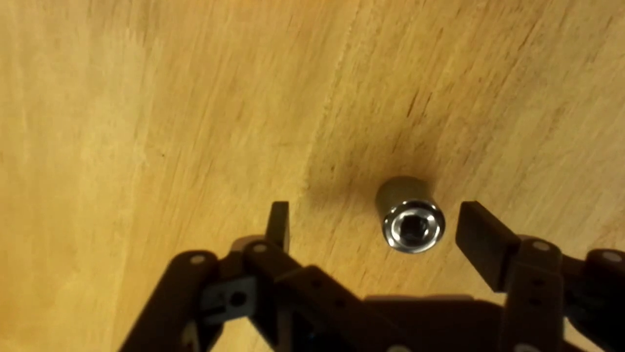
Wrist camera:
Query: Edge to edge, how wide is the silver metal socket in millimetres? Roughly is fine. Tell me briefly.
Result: roughly 24mm
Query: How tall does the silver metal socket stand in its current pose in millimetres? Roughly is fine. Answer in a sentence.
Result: It's 25mm tall.
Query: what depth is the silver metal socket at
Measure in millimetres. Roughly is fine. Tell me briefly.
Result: Around 153mm.
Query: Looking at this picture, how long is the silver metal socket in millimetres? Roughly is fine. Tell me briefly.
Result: About 36mm, I think.
